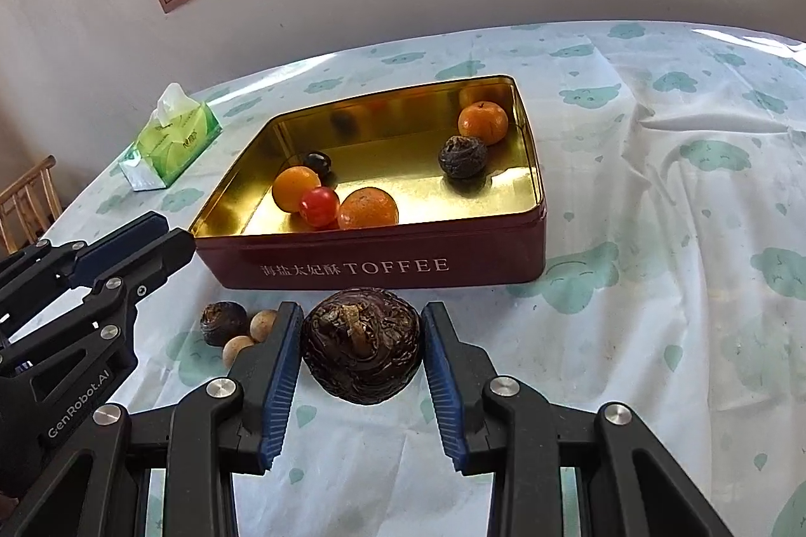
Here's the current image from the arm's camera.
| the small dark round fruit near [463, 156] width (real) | 3.6 cm |
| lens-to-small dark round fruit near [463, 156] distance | 27.8 cm |
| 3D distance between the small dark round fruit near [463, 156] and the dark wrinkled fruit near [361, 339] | 20.7 cm |
